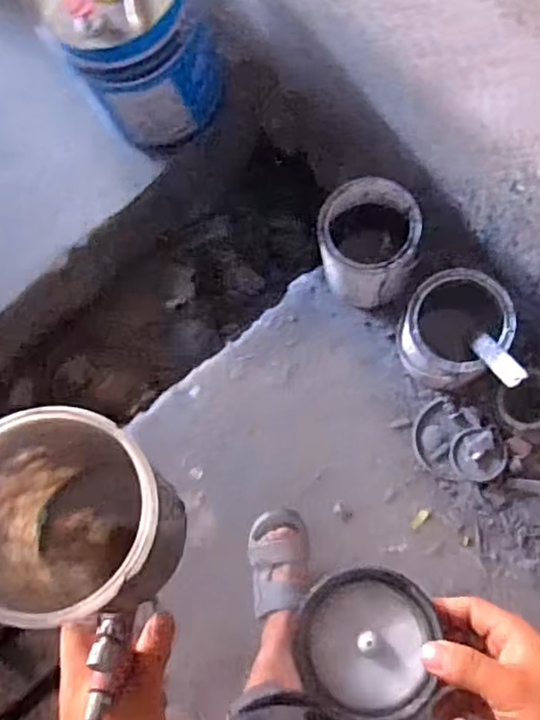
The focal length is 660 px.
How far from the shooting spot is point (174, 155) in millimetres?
1537

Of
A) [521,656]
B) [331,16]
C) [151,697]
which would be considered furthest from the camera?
[331,16]

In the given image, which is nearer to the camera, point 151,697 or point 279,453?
point 151,697

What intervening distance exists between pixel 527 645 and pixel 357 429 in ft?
2.780

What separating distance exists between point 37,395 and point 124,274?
1.144ft

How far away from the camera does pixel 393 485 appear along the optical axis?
1226 millimetres

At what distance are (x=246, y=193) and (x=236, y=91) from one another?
228 mm

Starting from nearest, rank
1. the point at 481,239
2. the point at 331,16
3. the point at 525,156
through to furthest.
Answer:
the point at 525,156 < the point at 331,16 < the point at 481,239

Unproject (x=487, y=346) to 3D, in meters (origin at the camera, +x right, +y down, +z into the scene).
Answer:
(0.353, -0.021, 1.053)

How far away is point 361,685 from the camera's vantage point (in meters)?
0.429

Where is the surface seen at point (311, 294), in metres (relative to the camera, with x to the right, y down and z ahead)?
(0.084, -0.129, 1.324)

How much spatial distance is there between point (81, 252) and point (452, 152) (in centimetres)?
85.8

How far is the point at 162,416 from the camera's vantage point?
128.2 cm

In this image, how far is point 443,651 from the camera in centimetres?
40.6

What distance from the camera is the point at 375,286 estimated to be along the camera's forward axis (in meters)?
1.236

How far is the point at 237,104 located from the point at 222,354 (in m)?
0.583

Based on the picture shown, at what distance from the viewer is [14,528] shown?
1.177 feet

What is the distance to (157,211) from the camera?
1.576m

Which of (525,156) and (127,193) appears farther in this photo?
(127,193)

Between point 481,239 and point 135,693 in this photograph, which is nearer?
point 135,693

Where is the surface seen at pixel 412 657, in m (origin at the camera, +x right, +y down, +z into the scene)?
(0.096, 0.198, 0.425)

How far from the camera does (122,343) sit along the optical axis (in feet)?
5.280

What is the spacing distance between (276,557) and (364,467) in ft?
0.785
